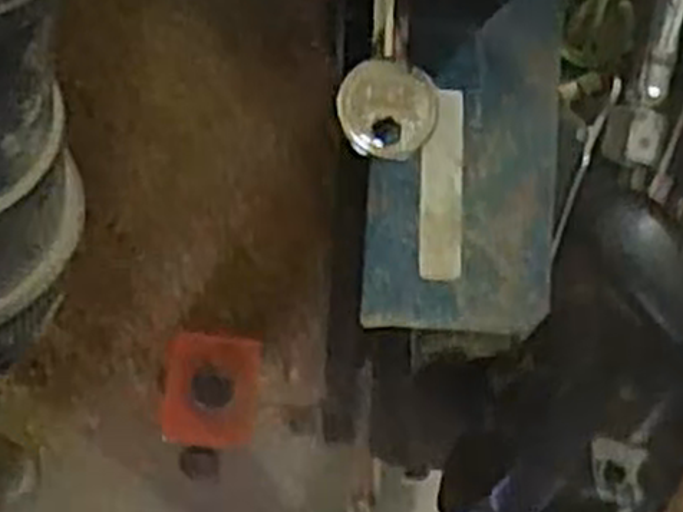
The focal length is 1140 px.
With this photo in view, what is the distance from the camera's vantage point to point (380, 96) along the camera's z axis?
0.253 m

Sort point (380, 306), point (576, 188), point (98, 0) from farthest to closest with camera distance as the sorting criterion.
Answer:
point (576, 188)
point (98, 0)
point (380, 306)

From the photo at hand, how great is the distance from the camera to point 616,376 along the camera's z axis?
36.0cm

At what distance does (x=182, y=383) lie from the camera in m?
0.223

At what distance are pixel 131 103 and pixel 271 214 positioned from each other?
0.047 metres

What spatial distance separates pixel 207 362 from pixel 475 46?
0.106 meters

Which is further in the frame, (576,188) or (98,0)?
(576,188)

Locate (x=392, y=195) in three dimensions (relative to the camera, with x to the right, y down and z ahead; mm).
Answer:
(12, -14, 272)

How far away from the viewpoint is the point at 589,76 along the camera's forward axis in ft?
1.204

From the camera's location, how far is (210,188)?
11.92 inches

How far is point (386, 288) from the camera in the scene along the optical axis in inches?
10.60

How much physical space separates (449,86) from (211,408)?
10.4 centimetres

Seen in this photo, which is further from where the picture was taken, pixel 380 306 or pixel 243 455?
pixel 243 455

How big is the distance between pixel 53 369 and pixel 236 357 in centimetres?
9.9

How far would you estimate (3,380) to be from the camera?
0.303 m

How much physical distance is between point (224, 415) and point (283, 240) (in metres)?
0.087

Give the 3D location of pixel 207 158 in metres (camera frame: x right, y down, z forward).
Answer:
(-0.035, -0.026, 0.301)

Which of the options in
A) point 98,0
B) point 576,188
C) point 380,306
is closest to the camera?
point 380,306

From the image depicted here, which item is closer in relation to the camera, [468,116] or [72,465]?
[468,116]

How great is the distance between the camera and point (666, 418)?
36.2 cm

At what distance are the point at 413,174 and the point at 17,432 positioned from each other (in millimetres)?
128

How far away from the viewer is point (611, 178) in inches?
14.04

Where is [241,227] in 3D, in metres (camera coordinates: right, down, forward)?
(-0.027, -0.008, 0.303)
